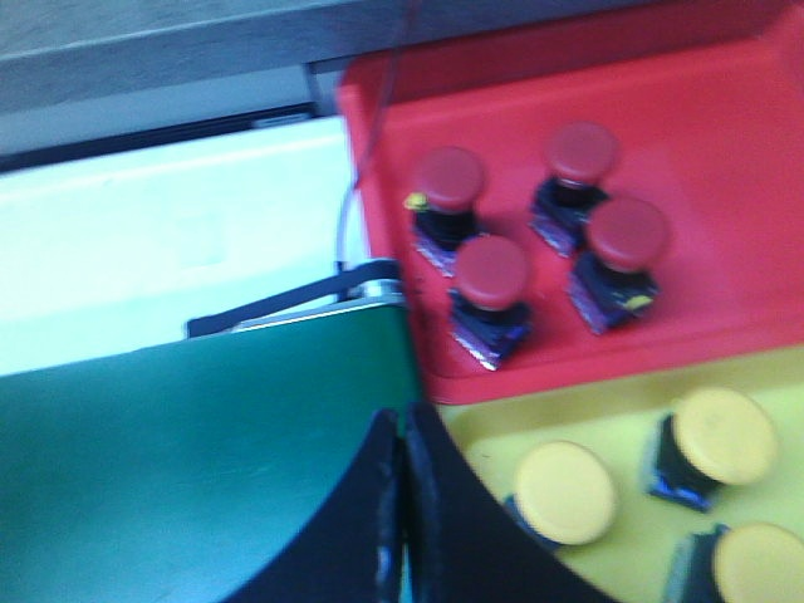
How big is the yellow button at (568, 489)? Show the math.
Physical size ≈ 3.6 cm
Opposite edges: (532, 526), (598, 460)
Apparent size = √((598 − 532)² + (526 − 460)²) = 93 px
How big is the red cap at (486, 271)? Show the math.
Physical size ≈ 3.4 cm
Opposite edges: (455, 264), (528, 281)
Apparent size = √((528 − 455)² + (281 − 264)²) = 75 px
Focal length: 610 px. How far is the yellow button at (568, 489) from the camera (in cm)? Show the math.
Depth = focal length × physical size / apparent size = 610 × 3.6 / 93 = 23.6 cm
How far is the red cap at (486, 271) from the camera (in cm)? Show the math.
Depth = focal length × physical size / apparent size = 610 × 3.4 / 75 = 27.7 cm
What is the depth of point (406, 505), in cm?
9.4
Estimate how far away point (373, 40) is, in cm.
38.1
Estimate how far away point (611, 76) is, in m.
0.434
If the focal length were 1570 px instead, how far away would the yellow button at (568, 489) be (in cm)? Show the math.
Depth = focal length × physical size / apparent size = 1570 × 3.6 / 93 = 60.8 cm
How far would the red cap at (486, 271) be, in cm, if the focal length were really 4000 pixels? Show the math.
Depth = focal length × physical size / apparent size = 4000 × 3.4 / 75 = 181.3 cm
